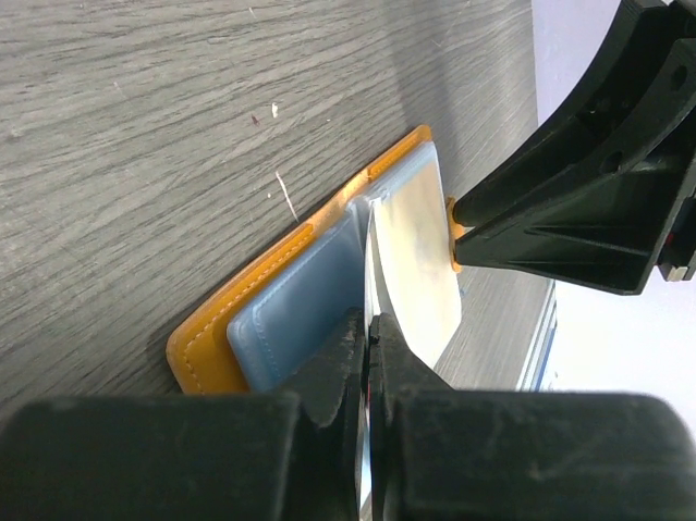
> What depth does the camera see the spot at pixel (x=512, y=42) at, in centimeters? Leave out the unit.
35.2
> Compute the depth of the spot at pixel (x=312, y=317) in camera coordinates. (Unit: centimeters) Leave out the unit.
13.4
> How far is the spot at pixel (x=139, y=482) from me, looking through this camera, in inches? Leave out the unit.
1.2
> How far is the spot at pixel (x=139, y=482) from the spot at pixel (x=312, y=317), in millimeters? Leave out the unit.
103
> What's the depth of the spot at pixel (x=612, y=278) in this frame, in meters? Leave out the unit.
0.198
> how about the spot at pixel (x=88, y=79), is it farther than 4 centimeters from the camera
yes
